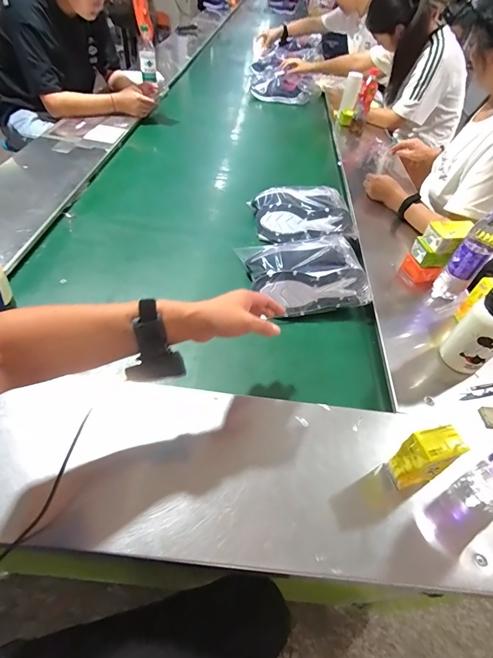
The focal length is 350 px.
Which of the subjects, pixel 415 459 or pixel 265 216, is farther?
pixel 265 216

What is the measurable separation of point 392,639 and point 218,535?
2.893ft

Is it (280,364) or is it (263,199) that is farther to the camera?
(263,199)

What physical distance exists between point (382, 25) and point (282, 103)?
0.513m

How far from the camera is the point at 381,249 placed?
3.687 feet

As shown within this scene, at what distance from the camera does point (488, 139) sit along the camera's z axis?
82.2cm

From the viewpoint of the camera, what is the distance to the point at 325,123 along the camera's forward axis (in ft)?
5.158

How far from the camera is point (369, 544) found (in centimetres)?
44.8

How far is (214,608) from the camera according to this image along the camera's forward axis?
479 mm

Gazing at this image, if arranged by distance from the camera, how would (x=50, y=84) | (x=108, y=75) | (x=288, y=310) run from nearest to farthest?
(x=288, y=310) < (x=50, y=84) < (x=108, y=75)

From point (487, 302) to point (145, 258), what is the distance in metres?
0.723

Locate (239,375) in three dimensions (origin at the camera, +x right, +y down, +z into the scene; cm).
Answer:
(-1.2, 8.6, 63.9)

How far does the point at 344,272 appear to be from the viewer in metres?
0.742

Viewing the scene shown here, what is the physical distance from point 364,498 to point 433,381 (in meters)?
0.332

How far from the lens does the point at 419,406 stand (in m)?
0.612

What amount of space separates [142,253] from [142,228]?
94 millimetres

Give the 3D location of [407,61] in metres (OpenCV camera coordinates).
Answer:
(0.696, -1.156, 1.504)

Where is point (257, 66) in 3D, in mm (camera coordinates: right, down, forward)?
(68, -1538, 2052)

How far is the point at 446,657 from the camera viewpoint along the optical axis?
3.032ft

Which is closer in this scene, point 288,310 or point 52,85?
point 288,310

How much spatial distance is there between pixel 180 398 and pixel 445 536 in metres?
0.443

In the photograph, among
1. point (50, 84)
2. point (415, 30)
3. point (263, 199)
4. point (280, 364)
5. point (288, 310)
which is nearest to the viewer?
point (280, 364)

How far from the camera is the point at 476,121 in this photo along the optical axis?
90.6 centimetres
